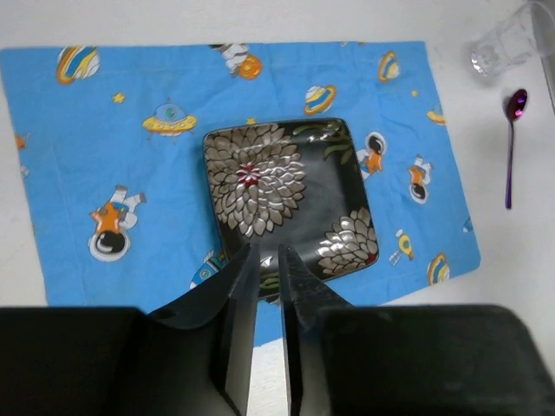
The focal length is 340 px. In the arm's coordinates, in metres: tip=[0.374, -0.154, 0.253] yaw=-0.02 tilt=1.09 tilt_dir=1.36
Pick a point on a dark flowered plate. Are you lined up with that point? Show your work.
Dark flowered plate: at (286, 181)
Where the gripper would land if lowered straight down: (200, 262)
Error right in the picture ≈ 0.098 m
Error up in the picture ≈ 0.097 m
Picture right, in the arm's axes = (cos(yaw), sin(yaw)) = (cos(-0.02), sin(-0.02)) = (1.000, -0.020)
Picture up, in the arm's axes = (-sin(yaw), cos(yaw)) = (0.020, 1.000)
Move = error right · picture right + error up · picture up = 0.098 · (1.000, -0.020) + 0.097 · (0.020, 1.000) = (0.100, 0.095) m
New position = tip + move = (0.374, -0.154) + (0.100, 0.095) = (0.474, -0.059) m
Length of the move = √(0.100² + 0.095²) = 0.138 m
Lined up (within 0.02 m)? 0.138 ≥ 0.02, so no
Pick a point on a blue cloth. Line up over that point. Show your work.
Blue cloth: at (93, 110)
Where the gripper would land if lowered straight down: (200, 262)
Error right in the picture ≈ -0.116 m
Error up in the picture ≈ 0.158 m
Picture right, in the arm's axes = (cos(yaw), sin(yaw)) = (cos(-0.02), sin(-0.02)) = (1.000, -0.020)
Picture up, in the arm's axes = (-sin(yaw), cos(yaw)) = (0.020, 1.000)
Move = error right · picture right + error up · picture up = -0.116 · (1.000, -0.020) + 0.158 · (0.020, 1.000) = (-0.113, 0.160) m
New position = tip + move = (0.374, -0.154) + (-0.113, 0.160) = (0.261, 0.006) m
Length of the move = √((-0.113)² + 0.160²) = 0.196 m
Lined up already (within 0.02 m)? 0.196 ≥ 0.02, so no
